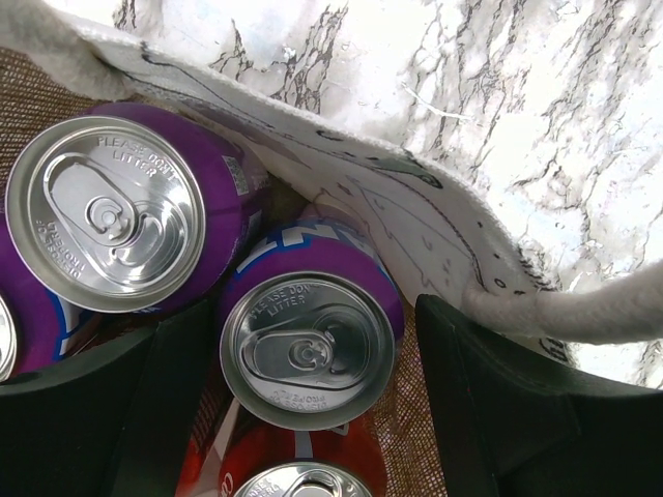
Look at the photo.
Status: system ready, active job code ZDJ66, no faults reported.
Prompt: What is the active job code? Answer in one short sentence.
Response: The active job code is ZDJ66.

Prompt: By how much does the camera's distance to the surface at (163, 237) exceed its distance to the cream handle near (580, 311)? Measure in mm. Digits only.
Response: 45

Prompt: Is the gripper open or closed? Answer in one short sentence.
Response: The gripper is open, with its jaws apart.

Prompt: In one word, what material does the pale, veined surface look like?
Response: Marble

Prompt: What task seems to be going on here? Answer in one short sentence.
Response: The gripper seems to be picking up or placing a drink can in a fabric bag.

